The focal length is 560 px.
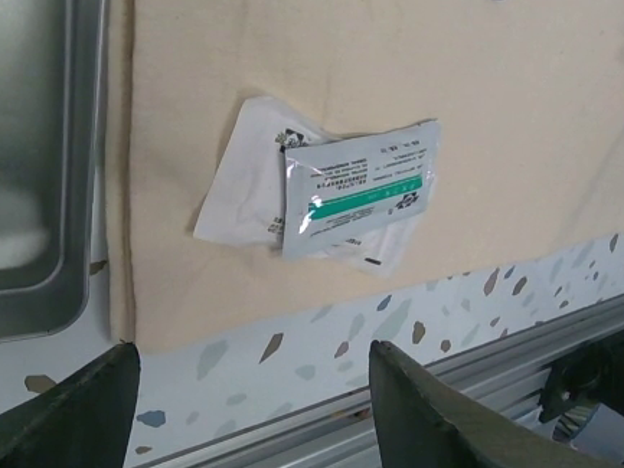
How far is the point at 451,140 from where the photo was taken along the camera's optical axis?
0.287 meters

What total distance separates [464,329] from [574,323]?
0.174m

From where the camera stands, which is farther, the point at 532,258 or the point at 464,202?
the point at 532,258

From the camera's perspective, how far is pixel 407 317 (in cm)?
33.7

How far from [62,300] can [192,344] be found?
0.241 feet

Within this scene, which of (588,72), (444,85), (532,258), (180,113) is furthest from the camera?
(532,258)

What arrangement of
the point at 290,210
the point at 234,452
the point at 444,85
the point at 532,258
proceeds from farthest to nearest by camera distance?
the point at 532,258, the point at 234,452, the point at 444,85, the point at 290,210

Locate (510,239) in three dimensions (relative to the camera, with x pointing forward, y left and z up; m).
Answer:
(0.364, -0.127, -0.004)

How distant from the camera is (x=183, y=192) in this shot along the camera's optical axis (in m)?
0.201

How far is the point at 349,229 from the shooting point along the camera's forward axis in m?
0.257

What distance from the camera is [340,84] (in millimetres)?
229

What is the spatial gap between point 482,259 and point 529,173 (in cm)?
5.9

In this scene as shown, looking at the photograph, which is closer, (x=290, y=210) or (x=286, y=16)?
(x=286, y=16)

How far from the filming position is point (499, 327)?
1.358 feet

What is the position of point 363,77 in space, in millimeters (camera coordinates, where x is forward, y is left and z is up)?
(234, -21, 64)

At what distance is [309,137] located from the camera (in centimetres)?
22.7

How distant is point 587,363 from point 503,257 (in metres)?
0.233

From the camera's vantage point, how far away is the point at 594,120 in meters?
0.365

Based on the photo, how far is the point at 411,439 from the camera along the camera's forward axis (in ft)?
0.336

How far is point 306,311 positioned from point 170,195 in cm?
10.8

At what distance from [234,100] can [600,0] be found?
23.1cm

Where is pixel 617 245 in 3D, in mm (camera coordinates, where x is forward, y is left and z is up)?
(482, -257, -10)

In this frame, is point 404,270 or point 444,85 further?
point 404,270
